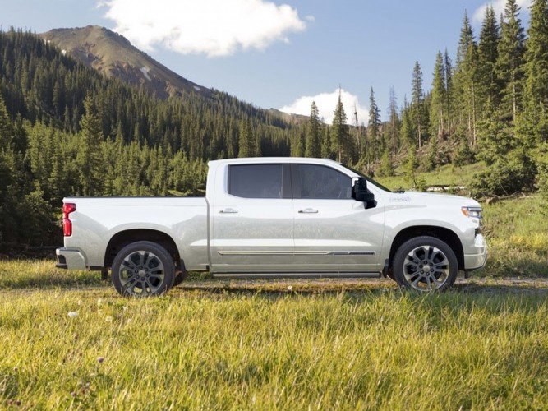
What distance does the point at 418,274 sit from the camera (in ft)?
21.8

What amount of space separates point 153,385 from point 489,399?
6.70ft

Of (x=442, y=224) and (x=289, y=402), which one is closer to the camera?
(x=289, y=402)

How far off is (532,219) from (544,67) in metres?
47.4

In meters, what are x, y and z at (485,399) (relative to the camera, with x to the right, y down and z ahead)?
(1.27, 1.16, 2.67)

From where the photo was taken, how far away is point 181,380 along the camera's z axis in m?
2.79

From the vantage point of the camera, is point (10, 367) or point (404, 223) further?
point (404, 223)

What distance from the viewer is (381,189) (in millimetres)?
6894

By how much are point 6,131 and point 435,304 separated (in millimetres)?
78686

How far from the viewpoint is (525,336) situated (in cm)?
382

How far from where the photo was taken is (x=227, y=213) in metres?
6.65

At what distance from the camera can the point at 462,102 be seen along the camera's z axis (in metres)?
74.7

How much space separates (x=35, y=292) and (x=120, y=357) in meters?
5.09

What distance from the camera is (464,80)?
7148 cm

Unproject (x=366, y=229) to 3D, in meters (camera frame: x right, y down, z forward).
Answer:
(1.38, 0.36, 6.68)

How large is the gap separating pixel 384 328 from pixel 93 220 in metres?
4.61

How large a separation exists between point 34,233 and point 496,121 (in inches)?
1555

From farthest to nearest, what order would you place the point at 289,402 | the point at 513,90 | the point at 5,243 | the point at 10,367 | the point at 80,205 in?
the point at 513,90, the point at 5,243, the point at 80,205, the point at 10,367, the point at 289,402

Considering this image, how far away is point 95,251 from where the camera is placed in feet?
21.9

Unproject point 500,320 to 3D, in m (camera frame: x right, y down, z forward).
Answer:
(2.15, 1.10, 4.23)

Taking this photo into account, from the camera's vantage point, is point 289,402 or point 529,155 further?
point 529,155

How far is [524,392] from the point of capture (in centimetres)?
279

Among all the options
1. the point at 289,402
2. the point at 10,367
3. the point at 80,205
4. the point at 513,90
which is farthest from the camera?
the point at 513,90
